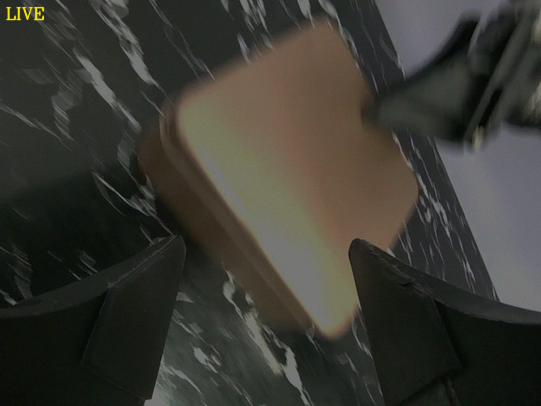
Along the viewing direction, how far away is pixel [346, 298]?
22.2cm
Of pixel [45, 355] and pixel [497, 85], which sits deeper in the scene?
pixel [497, 85]
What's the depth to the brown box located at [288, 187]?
21.1cm
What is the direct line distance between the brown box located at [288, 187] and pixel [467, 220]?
41.9cm
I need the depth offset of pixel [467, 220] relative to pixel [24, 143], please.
31.6cm
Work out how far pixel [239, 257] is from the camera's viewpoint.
22.0cm
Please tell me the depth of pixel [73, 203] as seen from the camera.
20.1cm
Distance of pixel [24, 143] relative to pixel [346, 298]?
22.2cm
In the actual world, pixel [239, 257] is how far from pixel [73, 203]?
10.8cm
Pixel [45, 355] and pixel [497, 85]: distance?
29.0cm
